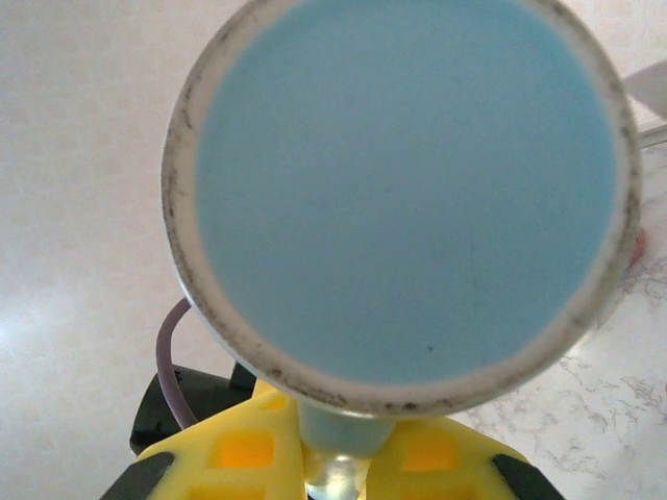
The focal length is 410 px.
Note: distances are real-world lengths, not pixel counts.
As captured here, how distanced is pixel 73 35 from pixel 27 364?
0.506 m

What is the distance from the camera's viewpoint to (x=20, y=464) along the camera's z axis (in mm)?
635

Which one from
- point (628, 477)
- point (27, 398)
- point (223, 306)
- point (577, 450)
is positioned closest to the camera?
point (223, 306)

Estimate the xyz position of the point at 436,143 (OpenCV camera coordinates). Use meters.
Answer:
(0.013, -0.014, 0.051)

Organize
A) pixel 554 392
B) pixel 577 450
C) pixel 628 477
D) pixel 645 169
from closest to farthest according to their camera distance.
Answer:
pixel 628 477 < pixel 577 450 < pixel 554 392 < pixel 645 169

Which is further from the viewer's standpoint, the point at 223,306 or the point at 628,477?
the point at 628,477

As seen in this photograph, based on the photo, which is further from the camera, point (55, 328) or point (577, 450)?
point (55, 328)

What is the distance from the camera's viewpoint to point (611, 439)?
0.426 meters

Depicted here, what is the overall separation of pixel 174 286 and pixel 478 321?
676 mm

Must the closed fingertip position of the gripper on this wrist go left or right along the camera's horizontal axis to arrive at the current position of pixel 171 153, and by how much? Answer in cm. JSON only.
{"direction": "left", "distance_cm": 2.1}

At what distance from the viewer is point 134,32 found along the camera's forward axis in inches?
24.84

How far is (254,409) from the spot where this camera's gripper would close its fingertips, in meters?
0.022

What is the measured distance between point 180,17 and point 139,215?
0.320 meters

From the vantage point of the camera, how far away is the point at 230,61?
0.052m

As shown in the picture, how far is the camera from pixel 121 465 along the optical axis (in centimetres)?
66.4

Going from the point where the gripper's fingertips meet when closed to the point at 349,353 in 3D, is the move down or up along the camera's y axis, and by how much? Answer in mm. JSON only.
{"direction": "up", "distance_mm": 24}

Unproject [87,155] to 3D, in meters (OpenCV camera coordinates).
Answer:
(-0.379, -0.151, 0.627)

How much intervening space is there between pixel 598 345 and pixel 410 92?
0.560 metres

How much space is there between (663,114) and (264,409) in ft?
2.350

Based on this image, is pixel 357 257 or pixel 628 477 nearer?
pixel 357 257

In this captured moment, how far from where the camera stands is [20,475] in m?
0.636

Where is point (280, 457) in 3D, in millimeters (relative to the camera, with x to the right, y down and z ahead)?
(-8, 32, 63)

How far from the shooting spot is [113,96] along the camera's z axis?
0.630m

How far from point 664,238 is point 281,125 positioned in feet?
1.945

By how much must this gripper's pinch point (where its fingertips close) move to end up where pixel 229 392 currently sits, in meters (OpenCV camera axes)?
(-0.065, 0.050, 0.160)

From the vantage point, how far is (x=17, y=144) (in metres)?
0.605

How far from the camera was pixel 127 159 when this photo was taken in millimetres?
640
